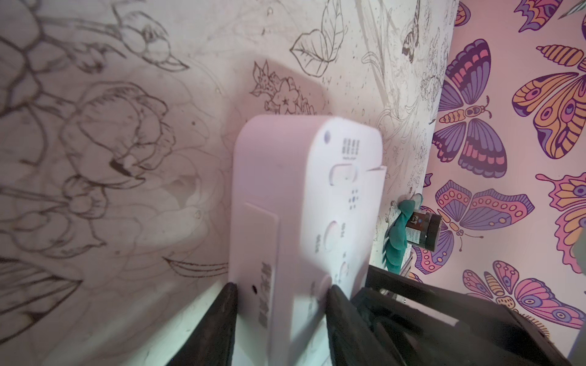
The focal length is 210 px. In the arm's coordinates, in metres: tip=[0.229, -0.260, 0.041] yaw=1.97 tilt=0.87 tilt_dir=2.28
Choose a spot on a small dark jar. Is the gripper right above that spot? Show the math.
Small dark jar: at (423, 231)
Going straight down, the gripper lands at: (282, 295)
Gap right in the image ≈ 0.385 m
Gap up in the image ≈ -0.109 m (as if seen from straight overhead; perspective puts the point's pixel above the landing spot)
Image right, in the arm's axes = (cos(yaw), sin(yaw)) = (cos(1.97), sin(1.97)) = (-0.389, 0.921)
Image up, in the arm's axes = (-sin(yaw), cos(yaw)) = (-0.921, -0.389)
Move = gap right * image right + gap up * image up = 0.385 * (-0.389, 0.921) + (-0.109) * (-0.921, -0.389) = (-0.049, 0.397) m
Target = tip + move = (0.229, -0.260) + (-0.049, 0.397) = (0.180, 0.137) m
Distance to move = sqrt((-0.049)^2 + 0.397^2) = 0.400 m
Lined up (within 0.02 m)? 0.400 >= 0.02, so no
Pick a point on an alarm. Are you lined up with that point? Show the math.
Alarm: at (301, 205)
Going straight down, the gripper lands at: (282, 295)
Gap right in the image ≈ -0.008 m (as if seen from straight overhead; perspective puts the point's pixel right of the landing spot)
Gap up in the image ≈ 0.047 m
Image right, in the arm's axes = (cos(yaw), sin(yaw)) = (cos(1.97), sin(1.97)) = (-0.389, 0.921)
Image up, in the arm's axes = (-sin(yaw), cos(yaw)) = (-0.921, -0.389)
Move = gap right * image right + gap up * image up = -0.008 * (-0.389, 0.921) + 0.047 * (-0.921, -0.389) = (-0.040, -0.026) m
Target = tip + move = (0.229, -0.260) + (-0.040, -0.026) = (0.189, -0.286) m
Distance to move = sqrt((-0.040)^2 + (-0.026)^2) = 0.048 m
Lined up (within 0.02 m)? 0.048 >= 0.02, so no
